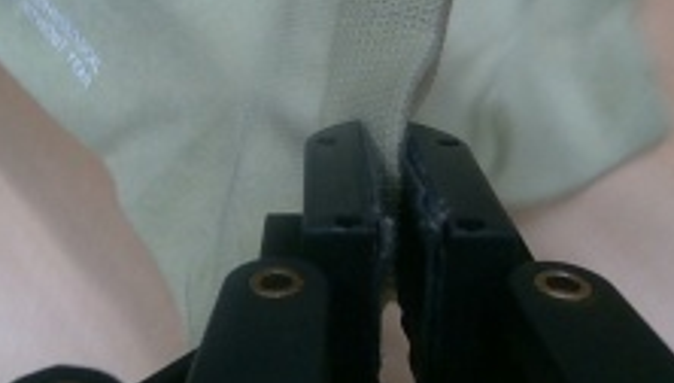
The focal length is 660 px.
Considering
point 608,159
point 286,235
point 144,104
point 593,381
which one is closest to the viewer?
point 593,381

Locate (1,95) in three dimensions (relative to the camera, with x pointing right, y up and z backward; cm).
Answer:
(-11.0, 3.1, -21.0)

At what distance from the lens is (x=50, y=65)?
13.7cm

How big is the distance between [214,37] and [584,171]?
0.441 ft

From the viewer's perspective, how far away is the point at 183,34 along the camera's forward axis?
12.0 centimetres

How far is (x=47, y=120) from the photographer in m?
0.207

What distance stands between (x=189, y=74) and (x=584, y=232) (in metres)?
0.132

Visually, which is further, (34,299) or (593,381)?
(34,299)

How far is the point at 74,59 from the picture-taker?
133 mm

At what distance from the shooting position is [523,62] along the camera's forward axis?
0.721 feet

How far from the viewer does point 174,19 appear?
4.73 inches

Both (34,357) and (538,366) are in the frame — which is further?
(34,357)

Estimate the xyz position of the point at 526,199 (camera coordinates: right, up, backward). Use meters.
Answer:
(0.057, -0.002, -0.203)

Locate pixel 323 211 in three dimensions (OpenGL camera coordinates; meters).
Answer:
(-0.002, -0.002, -0.080)

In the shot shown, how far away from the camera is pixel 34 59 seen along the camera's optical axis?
0.140 meters

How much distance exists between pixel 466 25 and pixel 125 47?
0.133 m

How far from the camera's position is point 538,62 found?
0.721 feet

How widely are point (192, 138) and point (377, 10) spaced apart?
45 millimetres

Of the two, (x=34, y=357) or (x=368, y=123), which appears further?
(x=34, y=357)

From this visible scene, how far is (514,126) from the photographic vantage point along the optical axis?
0.211m

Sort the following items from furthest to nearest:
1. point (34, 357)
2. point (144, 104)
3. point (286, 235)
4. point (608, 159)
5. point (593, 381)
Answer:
point (608, 159)
point (34, 357)
point (144, 104)
point (286, 235)
point (593, 381)
